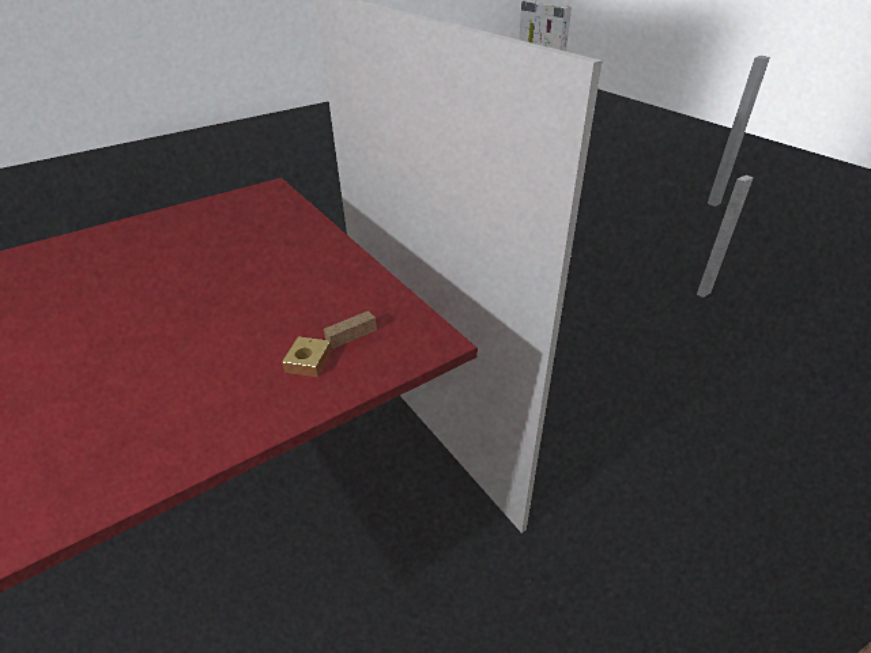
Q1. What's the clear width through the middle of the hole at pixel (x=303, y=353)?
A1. 34 millimetres

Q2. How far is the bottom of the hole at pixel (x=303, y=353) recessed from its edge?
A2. 20 millimetres

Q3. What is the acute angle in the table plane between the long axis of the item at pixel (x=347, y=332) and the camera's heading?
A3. 56 deg

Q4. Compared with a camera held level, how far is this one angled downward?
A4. 39 deg

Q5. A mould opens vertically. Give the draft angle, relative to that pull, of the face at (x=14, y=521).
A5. 90 deg

